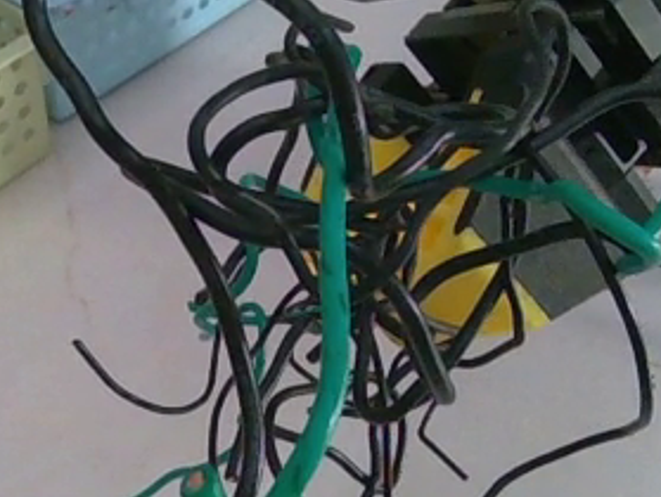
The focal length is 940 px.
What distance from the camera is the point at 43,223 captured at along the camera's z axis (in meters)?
0.460

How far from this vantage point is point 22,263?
0.441m

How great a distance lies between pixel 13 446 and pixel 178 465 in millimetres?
70

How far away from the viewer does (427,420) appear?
0.395 meters

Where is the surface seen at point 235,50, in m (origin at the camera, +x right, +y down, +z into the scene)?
(-0.058, -0.120, 0.564)

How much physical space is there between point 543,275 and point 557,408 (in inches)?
7.45

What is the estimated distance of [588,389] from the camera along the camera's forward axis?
1.365 feet

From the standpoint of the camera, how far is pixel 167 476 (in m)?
0.371

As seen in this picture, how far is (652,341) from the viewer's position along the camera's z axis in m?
0.435

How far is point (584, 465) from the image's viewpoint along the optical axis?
39.0 cm

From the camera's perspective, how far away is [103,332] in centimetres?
41.8

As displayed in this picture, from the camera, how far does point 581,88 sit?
24.1 centimetres

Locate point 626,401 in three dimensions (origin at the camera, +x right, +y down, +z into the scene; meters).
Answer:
(0.126, 0.066, 0.413)

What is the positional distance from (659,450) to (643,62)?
21.2 cm

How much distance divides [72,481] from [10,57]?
0.193 meters

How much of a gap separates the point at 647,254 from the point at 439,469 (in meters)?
0.181

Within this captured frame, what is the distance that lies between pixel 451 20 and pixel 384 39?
31.1 centimetres

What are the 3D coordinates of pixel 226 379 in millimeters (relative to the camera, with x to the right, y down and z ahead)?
(-46, 57, 404)
